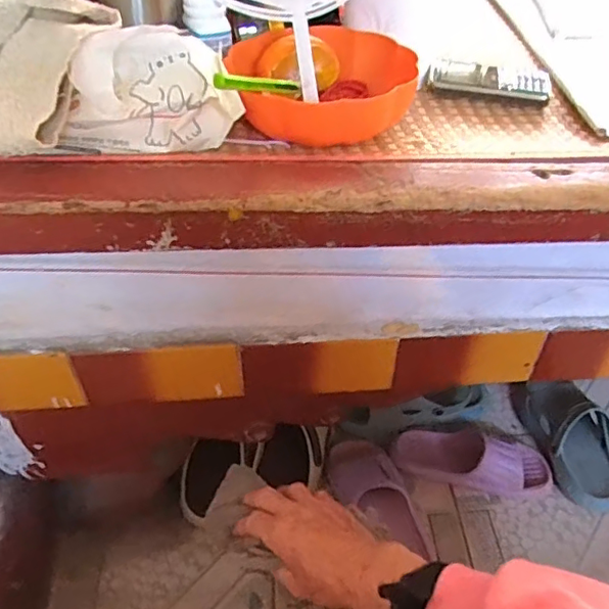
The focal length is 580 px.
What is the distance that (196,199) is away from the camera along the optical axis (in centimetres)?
43.6

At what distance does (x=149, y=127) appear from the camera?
482mm

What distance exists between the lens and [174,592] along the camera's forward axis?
2.655 ft

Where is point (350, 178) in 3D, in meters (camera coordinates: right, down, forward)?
(0.037, -0.098, 0.456)

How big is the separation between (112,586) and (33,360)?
0.451 meters

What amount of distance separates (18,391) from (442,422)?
646 millimetres

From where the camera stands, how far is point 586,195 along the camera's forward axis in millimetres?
442

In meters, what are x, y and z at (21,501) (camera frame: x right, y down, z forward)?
(-0.343, 0.240, 0.724)

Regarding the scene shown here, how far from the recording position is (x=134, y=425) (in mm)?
605

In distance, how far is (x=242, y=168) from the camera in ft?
1.518

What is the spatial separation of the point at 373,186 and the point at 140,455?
38.7 centimetres

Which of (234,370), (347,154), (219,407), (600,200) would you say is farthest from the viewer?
(219,407)

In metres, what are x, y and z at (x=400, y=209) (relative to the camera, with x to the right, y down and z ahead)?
(0.073, -0.071, 0.439)

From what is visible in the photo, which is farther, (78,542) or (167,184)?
(78,542)

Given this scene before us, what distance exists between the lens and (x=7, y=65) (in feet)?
1.548

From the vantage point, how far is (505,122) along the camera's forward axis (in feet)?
1.830

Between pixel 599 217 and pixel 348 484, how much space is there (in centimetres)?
57.5

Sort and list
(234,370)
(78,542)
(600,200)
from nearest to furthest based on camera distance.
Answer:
(600,200)
(234,370)
(78,542)

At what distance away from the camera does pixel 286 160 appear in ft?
1.568

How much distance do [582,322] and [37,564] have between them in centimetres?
72.9

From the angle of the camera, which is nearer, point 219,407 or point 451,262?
point 451,262

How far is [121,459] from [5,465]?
0.392ft
